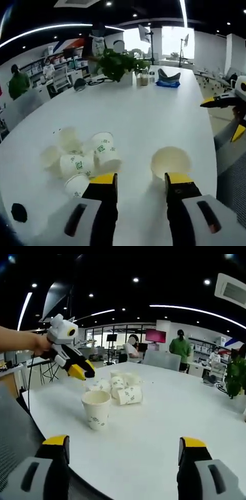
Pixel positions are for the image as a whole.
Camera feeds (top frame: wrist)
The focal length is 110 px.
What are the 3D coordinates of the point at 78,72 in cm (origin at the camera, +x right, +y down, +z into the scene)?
(-135.1, -143.2, 272.1)

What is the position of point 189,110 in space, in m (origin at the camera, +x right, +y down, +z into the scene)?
(0.303, -0.059, 0.430)

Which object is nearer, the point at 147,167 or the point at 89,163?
the point at 89,163

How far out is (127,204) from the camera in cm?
18.4

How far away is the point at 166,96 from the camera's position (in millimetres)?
562

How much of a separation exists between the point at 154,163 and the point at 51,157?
8.94 inches

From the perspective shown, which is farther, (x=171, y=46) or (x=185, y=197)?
(x=171, y=46)

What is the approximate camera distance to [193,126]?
0.34 metres

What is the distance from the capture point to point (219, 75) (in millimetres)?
2464

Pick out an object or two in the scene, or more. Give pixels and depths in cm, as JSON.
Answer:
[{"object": "white table", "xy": [142, 110], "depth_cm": 47.3}, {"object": "potted plant", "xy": [119, 64], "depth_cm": 61.1}]

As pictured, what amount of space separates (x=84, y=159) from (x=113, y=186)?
0.554ft

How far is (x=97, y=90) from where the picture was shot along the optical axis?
2.542 ft

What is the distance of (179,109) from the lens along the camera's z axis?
1.460 ft

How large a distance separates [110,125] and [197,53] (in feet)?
18.85

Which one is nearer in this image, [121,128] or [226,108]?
[121,128]

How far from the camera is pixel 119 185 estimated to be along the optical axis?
0.23 metres

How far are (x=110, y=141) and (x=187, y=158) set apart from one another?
178 millimetres

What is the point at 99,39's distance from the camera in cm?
127.2
